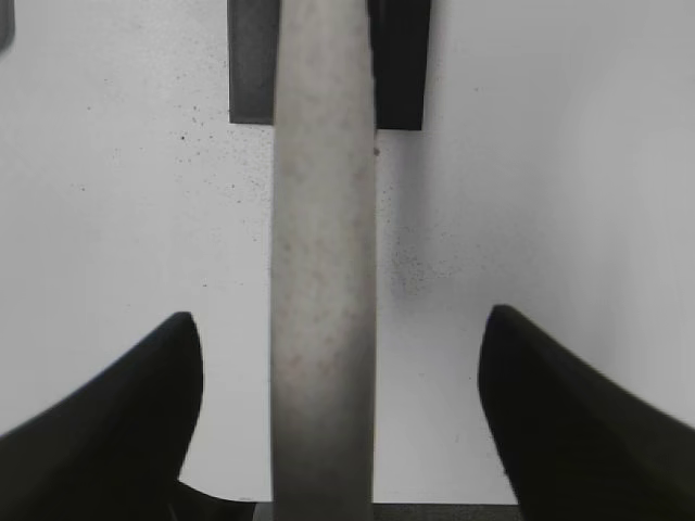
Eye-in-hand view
Q: Give the depth of the pale handle seen at [323, 272] relative to the camera. Use inches.
A: 3.3
Q: Tell me the distance from the viewpoint to pixel [479, 52]. Use inches.
A: 8.5
Q: how far is the pale handle seen at [323, 272] from pixel [419, 255] in real life
Use inches.
A: 6.2
Q: the depth at pixel [447, 64]? Use inches.
A: 8.6
Q: What's the straight distance from pixel [483, 495] over to pixel [90, 50]? Use inches.
A: 10.7
Q: How far does pixel [454, 250] sit from pixel [447, 64]? Use inches.
A: 3.1
Q: Range to pixel [454, 250]? Use inches.
A: 9.4
Q: What's the range from the camera to pixel [483, 495]? Use inches.
A: 10.8
